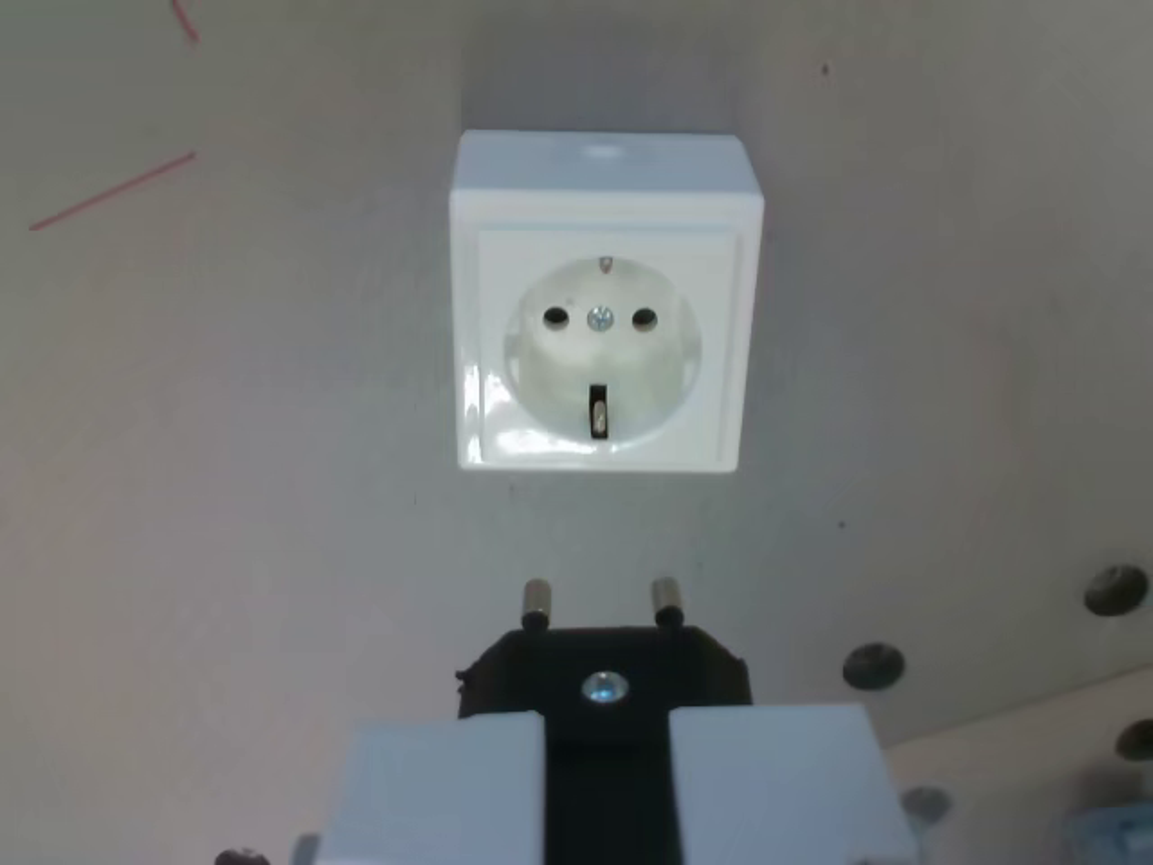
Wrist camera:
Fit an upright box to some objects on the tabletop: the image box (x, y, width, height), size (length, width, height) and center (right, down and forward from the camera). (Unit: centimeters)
- white power socket: [450, 132, 314, 340]; [6.0, 5.9, 5.2]; [0.5, -3.1, 24.2] cm

